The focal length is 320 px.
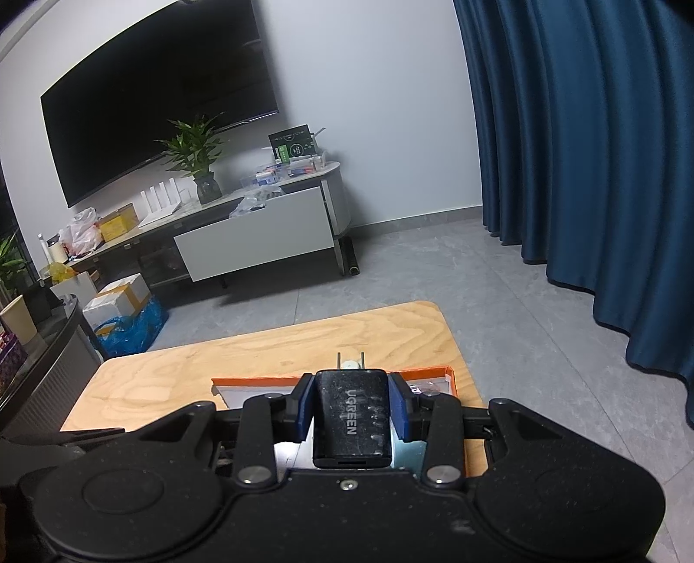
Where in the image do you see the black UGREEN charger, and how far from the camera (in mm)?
[352,420], 117 mm

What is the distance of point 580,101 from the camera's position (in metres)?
0.63

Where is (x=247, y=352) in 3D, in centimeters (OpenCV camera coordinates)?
(-14.0, 6.5, 42.3)

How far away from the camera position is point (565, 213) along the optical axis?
34.73 inches

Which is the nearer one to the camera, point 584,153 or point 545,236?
point 584,153

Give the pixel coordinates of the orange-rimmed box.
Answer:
[269,396]

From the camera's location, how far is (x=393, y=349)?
36.9cm

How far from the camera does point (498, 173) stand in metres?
1.15

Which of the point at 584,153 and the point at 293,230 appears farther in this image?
the point at 293,230

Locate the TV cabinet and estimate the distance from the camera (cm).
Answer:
(256, 243), 119.0 cm

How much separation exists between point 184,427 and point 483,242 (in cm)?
153.2

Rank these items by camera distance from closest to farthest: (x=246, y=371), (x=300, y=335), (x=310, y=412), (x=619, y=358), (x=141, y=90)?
(x=310, y=412) < (x=246, y=371) < (x=300, y=335) < (x=619, y=358) < (x=141, y=90)

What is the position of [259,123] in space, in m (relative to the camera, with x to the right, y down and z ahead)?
(-0.438, -0.883, 1.348)

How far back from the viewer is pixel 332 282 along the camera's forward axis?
1.36 m

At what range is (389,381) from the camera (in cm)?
12.7

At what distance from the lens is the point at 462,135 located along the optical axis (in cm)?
143.4

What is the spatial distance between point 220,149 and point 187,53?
1.826 feet

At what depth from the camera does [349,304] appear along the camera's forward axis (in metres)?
1.19

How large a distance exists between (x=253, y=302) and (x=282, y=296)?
0.13 metres

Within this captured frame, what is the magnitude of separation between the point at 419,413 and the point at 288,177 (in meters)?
1.31
